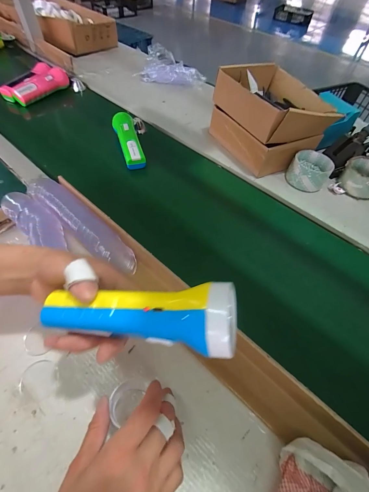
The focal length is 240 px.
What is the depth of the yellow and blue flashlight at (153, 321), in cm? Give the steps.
Endpoints: (40, 319), (237, 319)
Physical size ~ 15.6 cm
Size in pixels = 237 - 40 = 197 px
Depth = focal length * physical size / size in pixels = 240 * 15.6 / 197 = 19.0 cm
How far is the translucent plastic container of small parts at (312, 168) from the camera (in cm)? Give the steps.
Endpoints: (319, 152), (298, 190)
Physical size ~ 9.7 cm
Size in pixels = sqrt((319 - 298)**2 + (190 - 152)**2) = 43 px
Depth = focal length * physical size / size in pixels = 240 * 9.7 / 43 = 54.1 cm
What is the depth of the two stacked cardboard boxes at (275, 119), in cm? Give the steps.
Endpoints: (219, 67), (316, 148)
Physical size ~ 29.8 cm
Size in pixels = sqrt((316 - 219)**2 + (148 - 67)**2) = 126 px
Depth = focal length * physical size / size in pixels = 240 * 29.8 / 126 = 56.8 cm
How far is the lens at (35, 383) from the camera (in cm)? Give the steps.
Endpoints: (38, 360), (38, 402)
Physical size ~ 5.2 cm
Size in pixels = 402 - 360 = 42 px
Depth = focal length * physical size / size in pixels = 240 * 5.2 / 42 = 29.7 cm
